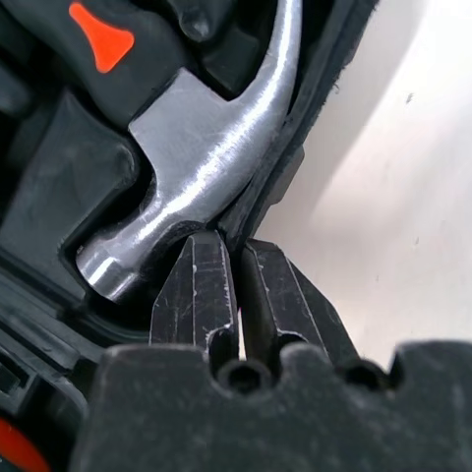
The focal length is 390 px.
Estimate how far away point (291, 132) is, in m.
0.097
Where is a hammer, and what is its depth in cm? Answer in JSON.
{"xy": [205, 143], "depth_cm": 9.9}
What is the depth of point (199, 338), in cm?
6.2
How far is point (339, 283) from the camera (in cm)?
12.5
